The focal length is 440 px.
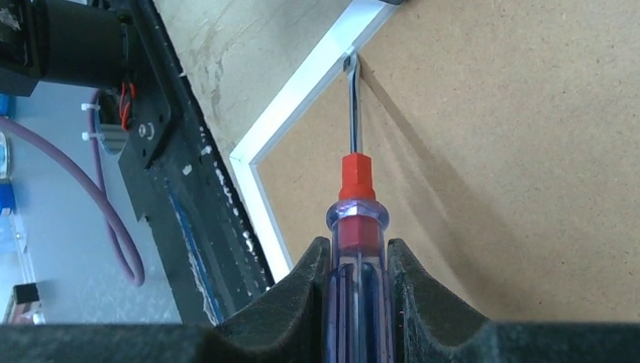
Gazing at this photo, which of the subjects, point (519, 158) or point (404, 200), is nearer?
point (519, 158)

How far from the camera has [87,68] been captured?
353 millimetres

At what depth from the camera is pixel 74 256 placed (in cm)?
53.8

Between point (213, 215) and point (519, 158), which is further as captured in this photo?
point (213, 215)

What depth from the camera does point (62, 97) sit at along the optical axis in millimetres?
552

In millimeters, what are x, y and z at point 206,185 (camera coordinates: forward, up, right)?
(312, -3, -77)

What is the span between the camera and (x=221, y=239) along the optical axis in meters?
0.298

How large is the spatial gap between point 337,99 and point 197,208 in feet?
0.522

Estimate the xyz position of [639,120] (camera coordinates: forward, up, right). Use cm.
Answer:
(11.6, 1.7, 9.1)

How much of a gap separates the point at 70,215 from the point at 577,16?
22.10 inches

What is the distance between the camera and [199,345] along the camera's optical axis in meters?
0.036

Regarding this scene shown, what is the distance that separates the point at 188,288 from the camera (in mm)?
329

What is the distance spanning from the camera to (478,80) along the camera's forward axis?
0.501 feet

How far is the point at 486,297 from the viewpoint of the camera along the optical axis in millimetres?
152

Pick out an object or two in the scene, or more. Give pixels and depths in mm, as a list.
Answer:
- screwdriver (358,204): 138 mm

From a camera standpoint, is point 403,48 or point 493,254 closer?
point 493,254

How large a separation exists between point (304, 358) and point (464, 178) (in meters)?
0.109
